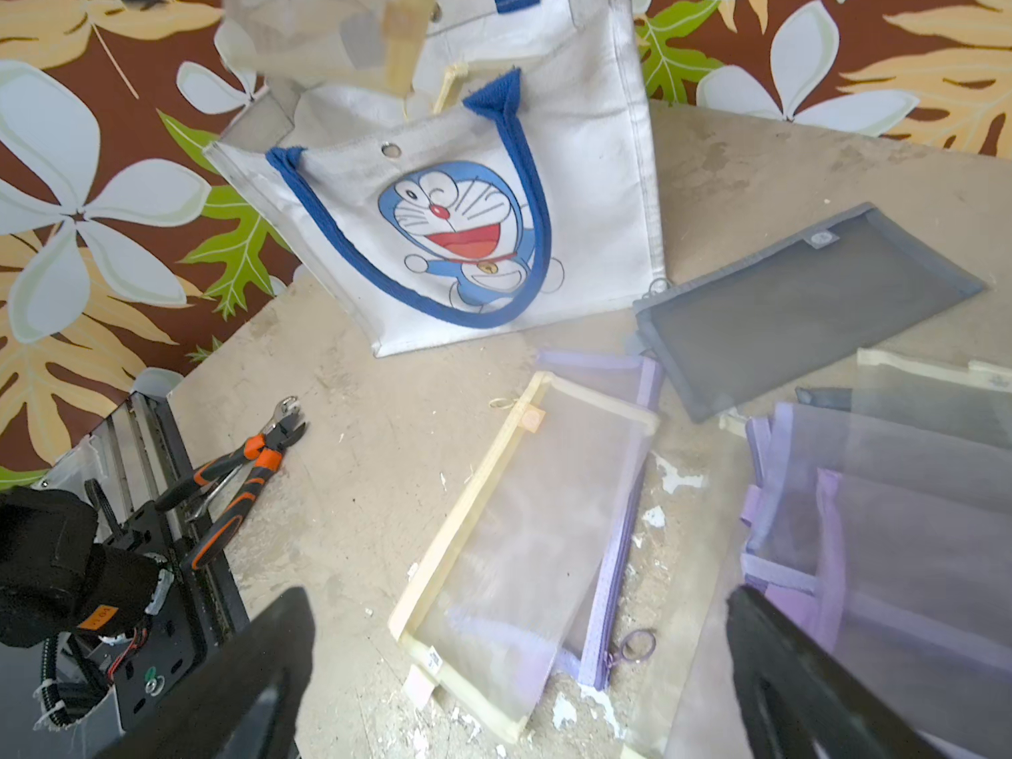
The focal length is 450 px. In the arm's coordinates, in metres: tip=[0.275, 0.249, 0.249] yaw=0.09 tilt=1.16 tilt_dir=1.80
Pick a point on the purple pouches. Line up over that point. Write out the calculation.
Purple pouches: at (918, 548)
Going straight down, the gripper lands at: (637, 697)
Gap right in the picture ≈ 0.155 m
Gap up in the picture ≈ 0.053 m
Picture right, in the arm's axes = (cos(yaw), sin(yaw)) = (cos(0.09), sin(0.09)) = (0.996, 0.090)
Picture up, in the arm's axes = (-sin(yaw), cos(yaw)) = (-0.090, 0.996)
Move = gap right * picture right + gap up * picture up = 0.155 * (0.996, 0.090) + 0.053 * (-0.090, 0.996) = (0.150, 0.067) m
Goal = tip + move = (0.275, 0.249) + (0.150, 0.067) = (0.425, 0.316) m
Length of the move = sqrt(0.150^2 + 0.067^2) = 0.164 m
Lined up before moving (within 0.02 m)? 0.164 >= 0.02, so no
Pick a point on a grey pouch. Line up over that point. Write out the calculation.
Grey pouch: at (801, 306)
Going straight down, the gripper lands at: (637, 697)
Gap right in the picture ≈ 0.173 m
Gap up in the picture ≈ 0.243 m
Picture right, in the arm's axes = (cos(yaw), sin(yaw)) = (cos(0.09), sin(0.09)) = (0.996, 0.090)
Picture up, in the arm's axes = (-sin(yaw), cos(yaw)) = (-0.090, 0.996)
Move = gap right * picture right + gap up * picture up = 0.173 * (0.996, 0.090) + 0.243 * (-0.090, 0.996) = (0.150, 0.258) m
Goal = tip + move = (0.275, 0.249) + (0.150, 0.258) = (0.425, 0.507) m
Length of the move = sqrt(0.150^2 + 0.258^2) = 0.298 m
Lined up before moving (within 0.02 m)? 0.298 >= 0.02, so no
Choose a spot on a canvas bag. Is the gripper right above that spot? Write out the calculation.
Canvas bag: at (592, 189)
Going straight down, the gripper lands at: (637, 697)
Gap right in the picture ≈ 0.027 m (measured parallel to the ground, though from here the point appears left of the landing spot)
Gap up in the picture ≈ 0.285 m
Picture right, in the arm's axes = (cos(yaw), sin(yaw)) = (cos(0.09), sin(0.09)) = (0.996, 0.090)
Picture up, in the arm's axes = (-sin(yaw), cos(yaw)) = (-0.090, 0.996)
Move = gap right * picture right + gap up * picture up = 0.027 * (0.996, 0.090) + 0.285 * (-0.090, 0.996) = (0.001, 0.286) m
Goal = tip + move = (0.275, 0.249) + (0.001, 0.286) = (0.276, 0.535) m
Length of the move = sqrt(0.001^2 + 0.286^2) = 0.286 m
Lined up (within 0.02 m)? 0.286 >= 0.02, so no
